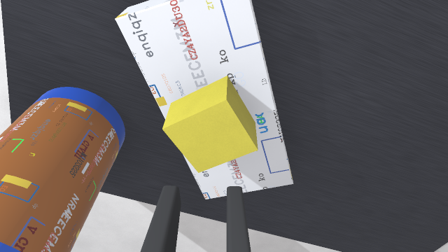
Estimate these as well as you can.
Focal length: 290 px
I need to know which is nearer the camera, the spot at pixel (x=438, y=115) or the bottle seen at (x=55, y=169).
The bottle seen at (x=55, y=169).

Compute the depth of the box seen at (x=202, y=58) in camera coordinates. (in millimetres) No need to be exact.
165 mm.

For this photo, is the block seen at (x=211, y=125) or the spot at pixel (x=144, y=182) closer to the camera?
The block seen at (x=211, y=125).

